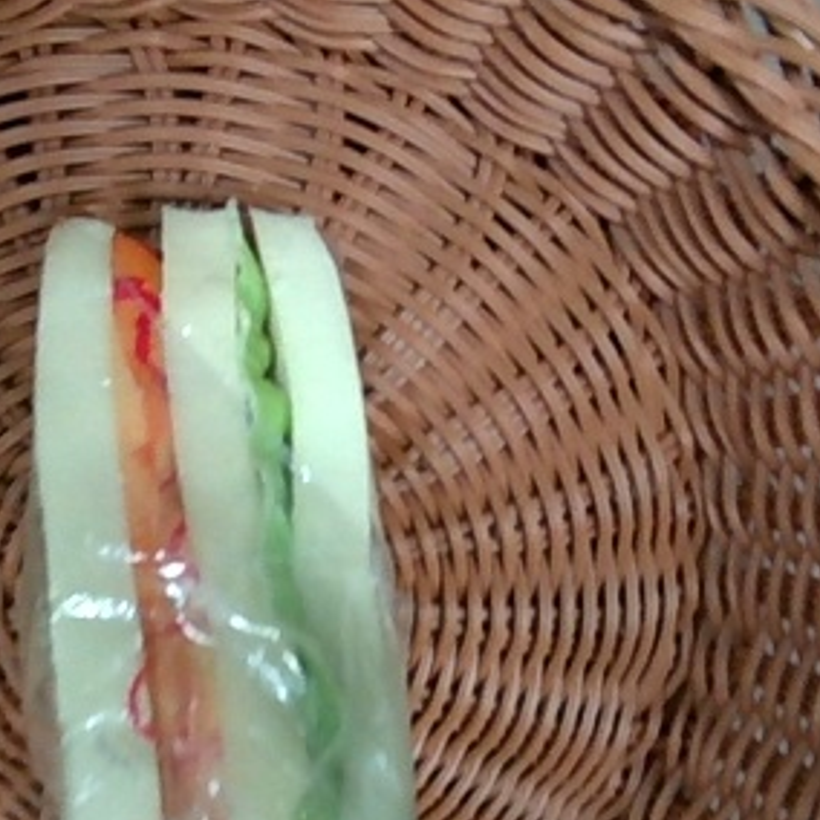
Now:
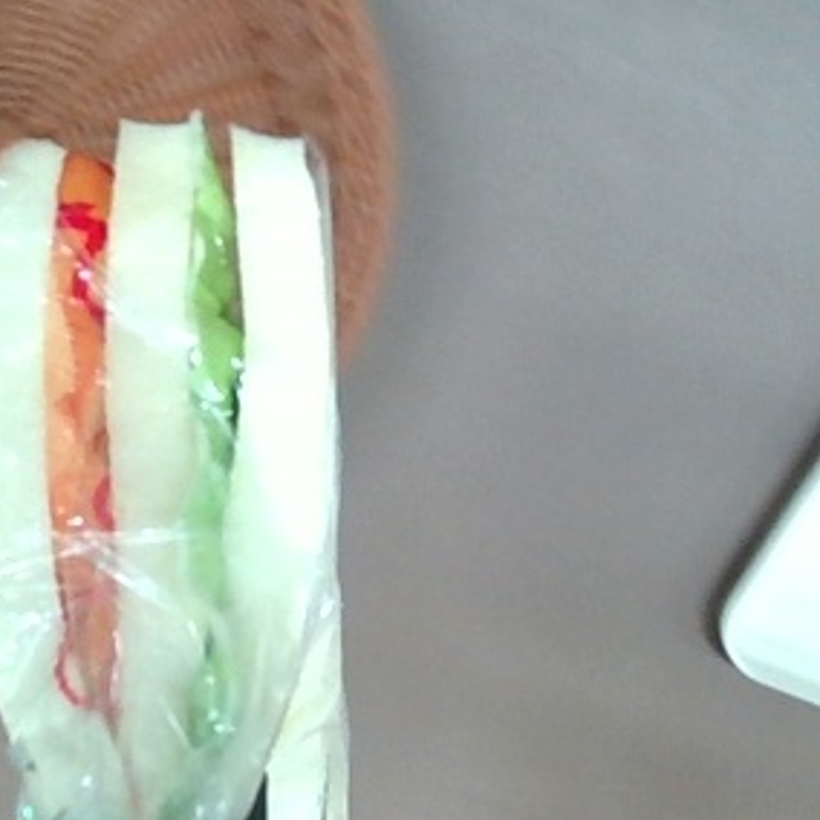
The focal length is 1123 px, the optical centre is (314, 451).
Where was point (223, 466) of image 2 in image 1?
moved
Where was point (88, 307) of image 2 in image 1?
moved
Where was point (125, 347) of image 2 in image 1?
moved
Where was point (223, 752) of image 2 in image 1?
moved
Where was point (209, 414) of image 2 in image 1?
moved
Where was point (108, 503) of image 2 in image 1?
moved
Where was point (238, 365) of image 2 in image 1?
moved
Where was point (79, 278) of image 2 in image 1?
moved
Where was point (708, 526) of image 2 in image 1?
out of view
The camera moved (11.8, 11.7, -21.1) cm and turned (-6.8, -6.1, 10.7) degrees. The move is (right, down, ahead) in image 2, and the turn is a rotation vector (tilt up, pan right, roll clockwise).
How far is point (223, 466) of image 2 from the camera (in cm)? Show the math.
Match in image 1: it moved, so can't triangulate
Estimated depth ≈ 13.8 cm
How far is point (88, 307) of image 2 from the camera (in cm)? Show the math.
Match in image 1: it moved, so can't triangulate
Estimated depth ≈ 14.0 cm
